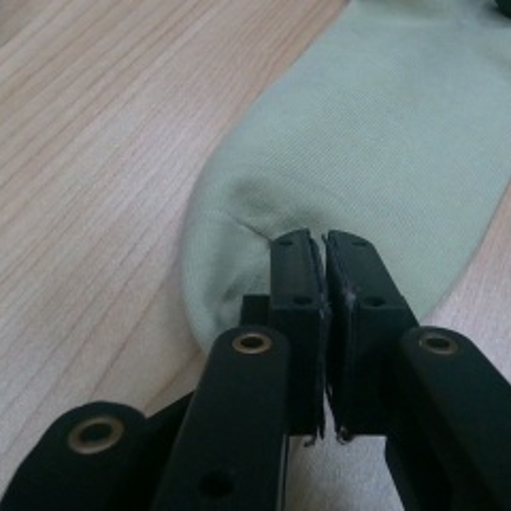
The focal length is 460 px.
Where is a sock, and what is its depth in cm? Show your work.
Position in the image: (373, 150)
Opposite edges: (267, 91), (481, 238)
Size in the image = √((481 - 267)² + (238 - 91)²) = 260 px
Real size ≈ 7.7 cm
Distance from the camera = focal length · real size / size in the image = 460 · 7.7 / 260 = 13.6 cm
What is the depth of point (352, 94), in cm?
14.1
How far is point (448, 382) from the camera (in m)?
0.060
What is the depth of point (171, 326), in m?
0.107
